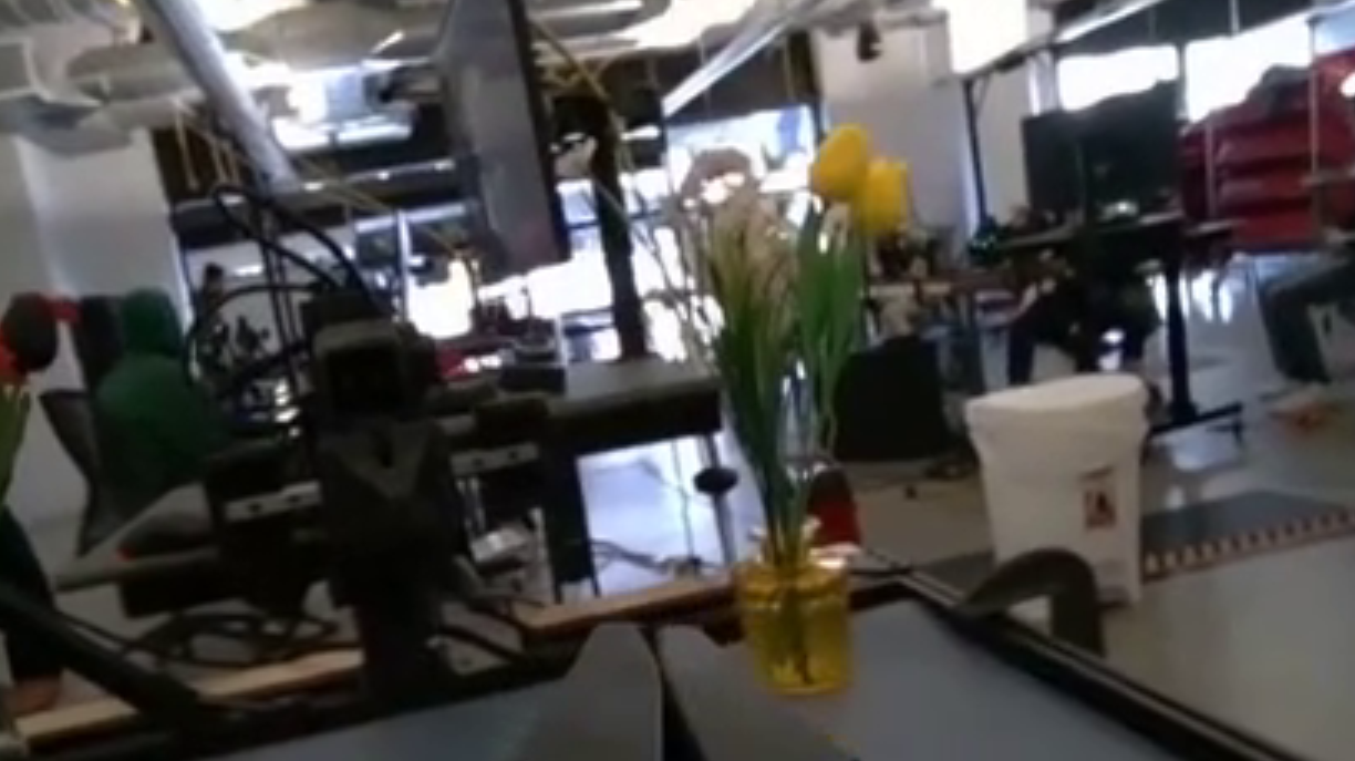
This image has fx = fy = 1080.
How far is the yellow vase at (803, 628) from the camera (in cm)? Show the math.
Physical span ≈ 6.4 cm
Opposite edges: (742, 628), (848, 628)
Span in the image = 848 - 742 = 106 px
Distance = focal length * physical span / span in the image = 1080 * 6.4 / 106 = 65.2 cm
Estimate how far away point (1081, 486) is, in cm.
282.4
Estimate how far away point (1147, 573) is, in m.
3.138
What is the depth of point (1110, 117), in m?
3.888
